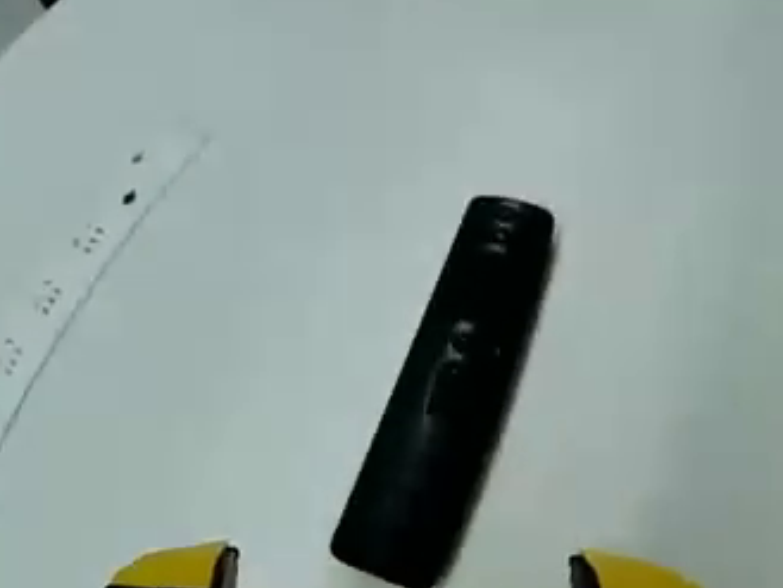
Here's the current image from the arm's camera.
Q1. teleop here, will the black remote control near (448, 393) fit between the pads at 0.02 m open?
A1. Nope

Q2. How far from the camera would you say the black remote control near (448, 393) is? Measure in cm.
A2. 17 cm

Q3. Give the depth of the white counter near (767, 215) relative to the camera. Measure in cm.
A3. 20 cm

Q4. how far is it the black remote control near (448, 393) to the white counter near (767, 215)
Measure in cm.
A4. 18 cm

